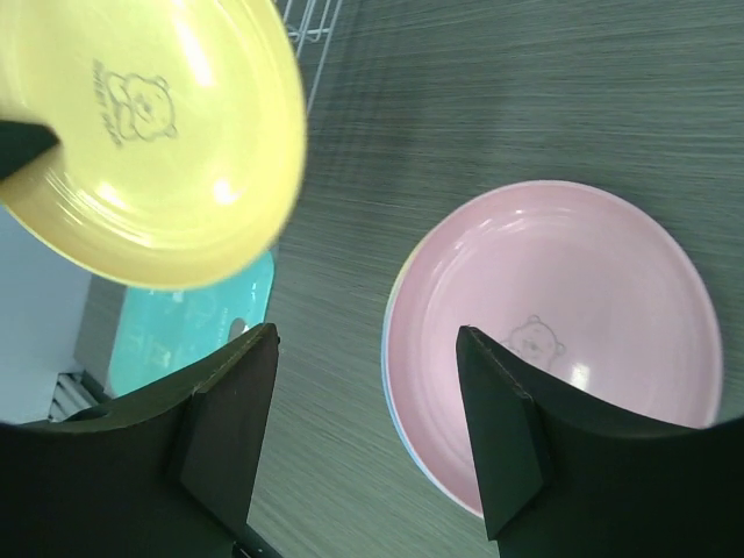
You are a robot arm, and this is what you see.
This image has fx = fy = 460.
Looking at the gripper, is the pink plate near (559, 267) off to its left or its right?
Right.
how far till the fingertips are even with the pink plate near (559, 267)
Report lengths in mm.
Approximately 106 mm.
